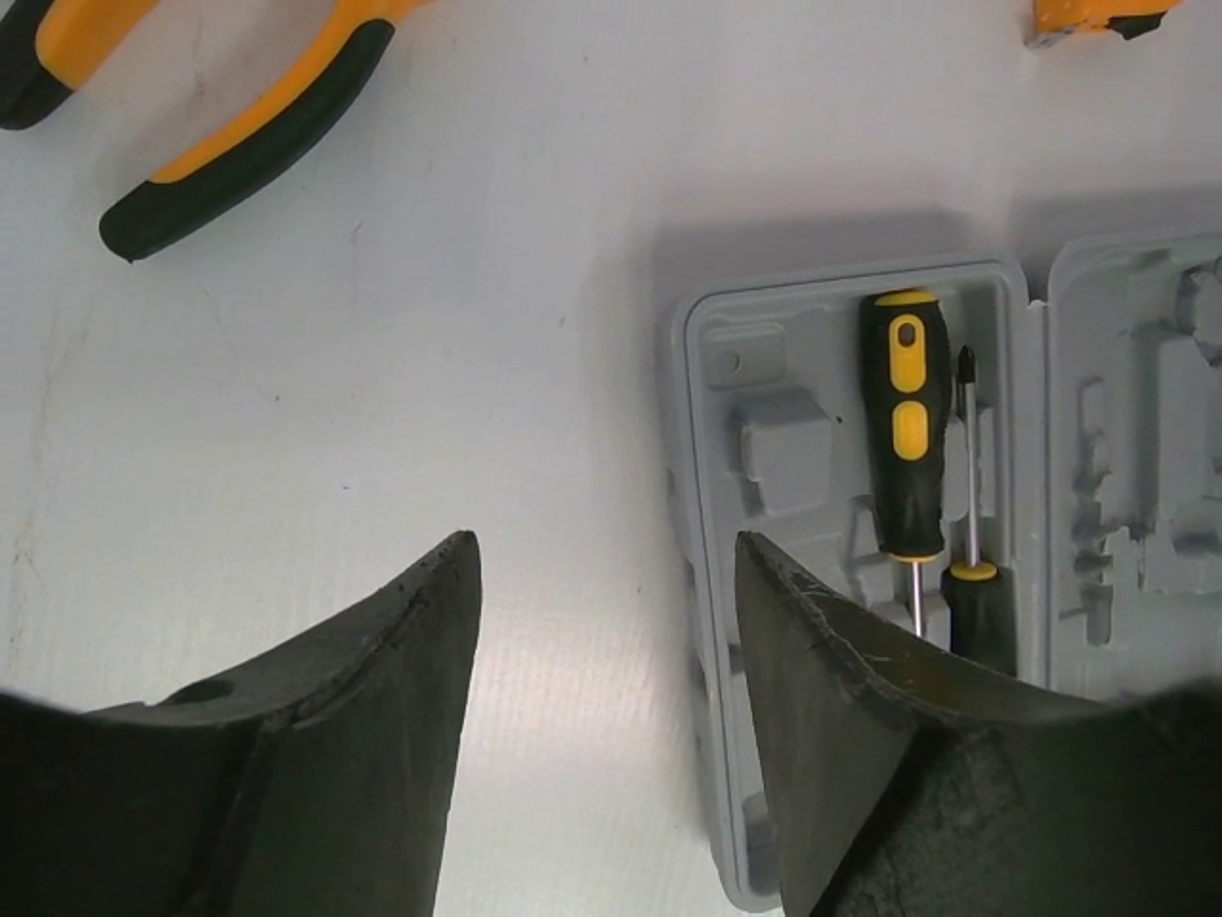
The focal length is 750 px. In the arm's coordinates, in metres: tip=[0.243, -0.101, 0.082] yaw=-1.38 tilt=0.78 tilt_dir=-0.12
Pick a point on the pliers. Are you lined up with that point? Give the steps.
Pliers: pixel (52, 39)
Going straight down, the gripper lands at: (535, 489)
Gap right in the image ~ -0.107 m
Gap up in the image ~ 0.107 m
Image right, in the arm's axes = (cos(yaw), sin(yaw)) = (cos(-1.38), sin(-1.38)) = (0.190, -0.982)
Image up, in the arm's axes = (-sin(yaw), cos(yaw)) = (0.982, 0.190)
Move = gap right * image right + gap up * image up = -0.107 * (0.190, -0.982) + 0.107 * (0.982, 0.190) = (0.085, 0.125) m
Target = tip + move = (0.243, -0.101) + (0.085, 0.125) = (0.328, 0.024) m
Distance to move = sqrt(0.085**2 + 0.125**2) = 0.151 m
Lined up (within 0.02 m)? 0.151 >= 0.02, so no
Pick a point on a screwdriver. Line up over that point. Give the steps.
Screwdriver: pixel (905, 342)
Going straight down, the gripper lands at: (535, 489)
Gap right in the image ~ 0.108 m
Gap up in the image ~ 0.041 m
Image right, in the arm's axes = (cos(yaw), sin(yaw)) = (cos(-1.38), sin(-1.38)) = (0.190, -0.982)
Image up, in the arm's axes = (-sin(yaw), cos(yaw)) = (0.982, 0.190)
Move = gap right * image right + gap up * image up = 0.108 * (0.190, -0.982) + 0.041 * (0.982, 0.190) = (0.061, -0.098) m
Target = tip + move = (0.243, -0.101) + (0.061, -0.098) = (0.304, -0.199) m
Distance to move = sqrt(0.061**2 + (-0.098)**2) = 0.115 m
Lined up already (within 0.02 m)? 0.115 >= 0.02, so no
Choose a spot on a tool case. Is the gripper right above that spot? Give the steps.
Tool case: pixel (1100, 383)
Going straight down, the gripper lands at: (535, 489)
Gap right in the image ~ 0.203 m
Gap up in the image ~ 0.028 m
Image right, in the arm's axes = (cos(yaw), sin(yaw)) = (cos(-1.38), sin(-1.38)) = (0.190, -0.982)
Image up, in the arm's axes = (-sin(yaw), cos(yaw)) = (0.982, 0.190)
Move = gap right * image right + gap up * image up = 0.203 * (0.190, -0.982) + 0.028 * (0.982, 0.190) = (0.066, -0.194) m
Target = tip + move = (0.243, -0.101) + (0.066, -0.194) = (0.309, -0.295) m
Distance to move = sqrt(0.066**2 + (-0.194)**2) = 0.205 m
Lined up (within 0.02 m)? 0.205 >= 0.02, so no
